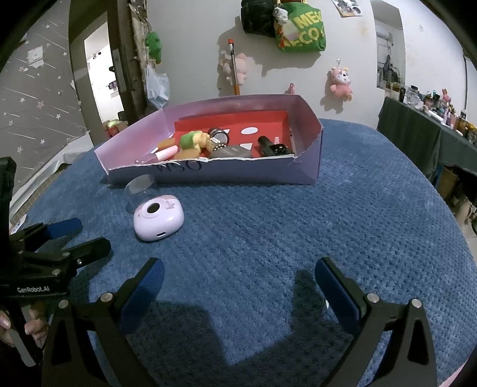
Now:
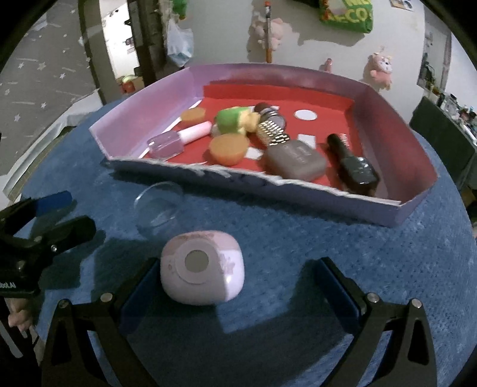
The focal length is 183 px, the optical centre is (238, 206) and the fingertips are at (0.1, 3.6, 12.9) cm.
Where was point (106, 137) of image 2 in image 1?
[105, 159]
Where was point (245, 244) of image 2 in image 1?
[191, 205]
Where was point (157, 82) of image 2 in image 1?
[139, 121]
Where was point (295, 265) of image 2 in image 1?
[223, 212]
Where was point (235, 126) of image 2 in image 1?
[191, 143]
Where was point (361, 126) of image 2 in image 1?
[297, 131]
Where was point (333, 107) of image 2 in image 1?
[273, 121]
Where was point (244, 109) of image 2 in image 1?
[198, 132]
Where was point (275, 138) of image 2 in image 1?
[217, 146]
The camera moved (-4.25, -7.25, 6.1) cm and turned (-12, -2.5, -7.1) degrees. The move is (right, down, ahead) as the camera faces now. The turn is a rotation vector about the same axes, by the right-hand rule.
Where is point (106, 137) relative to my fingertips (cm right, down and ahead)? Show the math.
In image 1: (105, 159)
Lens distortion: too large to triangulate
Estimated depth ≈ 16.0 cm
Right of the camera ≈ -15.4 cm
Down from the camera ≈ -8.0 cm
Offset = (right, down, depth) - fingertips = (-15.4, -8.0, 16.0) - (0.1, 3.6, 12.9) = (-15.5, -11.6, 3.1) cm
Would closing now pinch that exact spot? no
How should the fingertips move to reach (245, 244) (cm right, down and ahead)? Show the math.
In image 1: (191, 205)
Lens distortion: small
Corrected for the turn = (191, 205) rotated by (12, 2.5, 7.1) degrees = (201, 161)
Parallax in y = 161 - 244 = -83 px
Pixels from centre = 161 - 206 = -45 px
Depth = (focal length * move down - pixels from centre * move ahead) / parallax = (183 * (-7.25) - (-45) * 6.1) / (-83) = (-1326.75 - (-274.5)) / (-83) = -1052.25 / (-83) = 12.7 cm
Right of the camera = (x - centre x) * depth / focal length = (245 - 238) * 12.7 / 183 = 0.5 cm
Down from the camera = (y - centre y) * depth / focal length = (244 - 206) * 12.7 / 183 = 2.6 cm
Offset = (right, down, depth) - fingertips = (0.5, 2.6, 12.7) - (0.1, 3.6, 12.9) = (0.4, -1.0, -0.2) cm
Would closing now pinch that exact spot? yes
